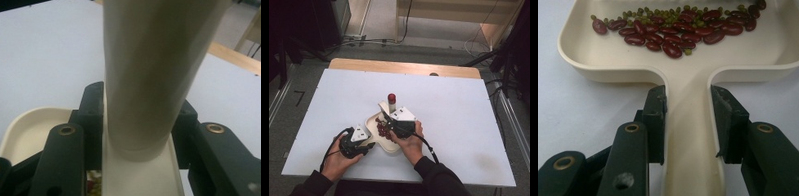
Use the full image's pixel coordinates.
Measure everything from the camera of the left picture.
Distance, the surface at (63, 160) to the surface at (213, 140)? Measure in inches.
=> roughly 1.9 in
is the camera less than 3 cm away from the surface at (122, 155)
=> no
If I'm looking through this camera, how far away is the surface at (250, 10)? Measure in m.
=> Around 2.838 m.
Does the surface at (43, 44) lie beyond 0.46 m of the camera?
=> no
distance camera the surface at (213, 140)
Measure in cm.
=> That's 7.0 cm.
